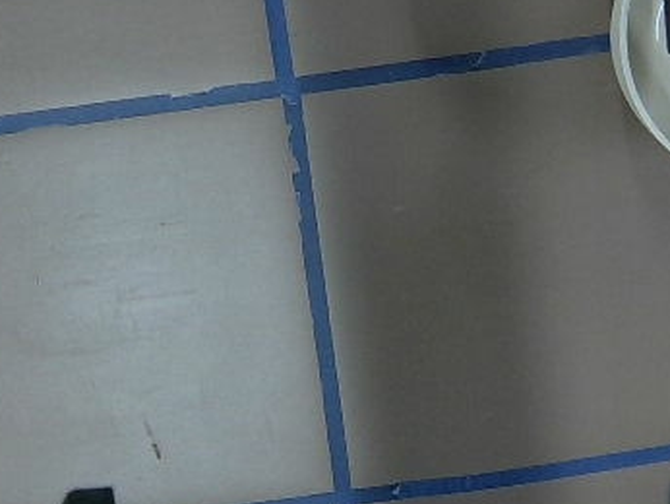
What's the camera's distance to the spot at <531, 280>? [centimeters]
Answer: roughly 50.7 cm
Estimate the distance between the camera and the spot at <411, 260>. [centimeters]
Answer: roughly 50.1 cm
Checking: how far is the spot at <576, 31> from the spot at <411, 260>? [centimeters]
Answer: roughly 15.2 cm
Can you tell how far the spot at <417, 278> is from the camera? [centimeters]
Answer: roughly 50.4 cm
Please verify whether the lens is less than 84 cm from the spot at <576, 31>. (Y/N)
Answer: Y
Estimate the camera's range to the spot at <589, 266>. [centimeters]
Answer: roughly 50.7 cm
